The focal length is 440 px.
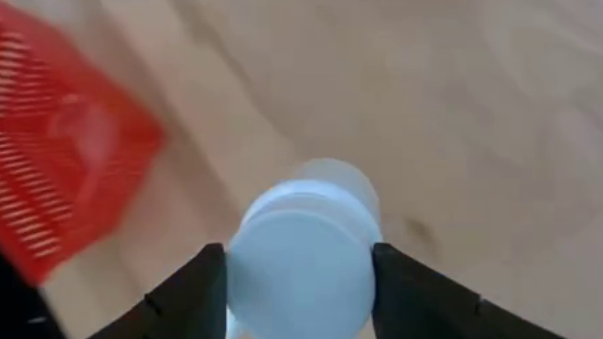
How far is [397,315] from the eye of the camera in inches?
3.38

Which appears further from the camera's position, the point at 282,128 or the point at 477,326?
the point at 282,128

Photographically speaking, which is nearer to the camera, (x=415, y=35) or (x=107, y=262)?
(x=415, y=35)

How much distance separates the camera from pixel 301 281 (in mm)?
99

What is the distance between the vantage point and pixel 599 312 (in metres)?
0.194

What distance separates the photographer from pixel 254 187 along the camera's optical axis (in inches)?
9.60

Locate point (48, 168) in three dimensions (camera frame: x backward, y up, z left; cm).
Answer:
(-29.3, 0.1, 18.0)

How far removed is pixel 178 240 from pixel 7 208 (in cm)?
11.0

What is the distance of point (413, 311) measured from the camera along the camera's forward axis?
3.14 inches

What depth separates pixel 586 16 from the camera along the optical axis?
0.609ft

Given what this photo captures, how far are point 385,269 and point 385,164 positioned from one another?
131 millimetres

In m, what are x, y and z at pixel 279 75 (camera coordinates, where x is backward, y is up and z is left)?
(-0.233, 0.049, 0.012)

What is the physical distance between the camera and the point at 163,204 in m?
0.267

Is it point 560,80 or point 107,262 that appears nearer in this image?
point 560,80

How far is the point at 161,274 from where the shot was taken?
0.273 m

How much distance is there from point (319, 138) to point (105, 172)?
0.114 m

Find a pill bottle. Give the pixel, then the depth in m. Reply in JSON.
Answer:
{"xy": [301, 281], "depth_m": 0.099}

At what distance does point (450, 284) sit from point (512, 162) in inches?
5.19
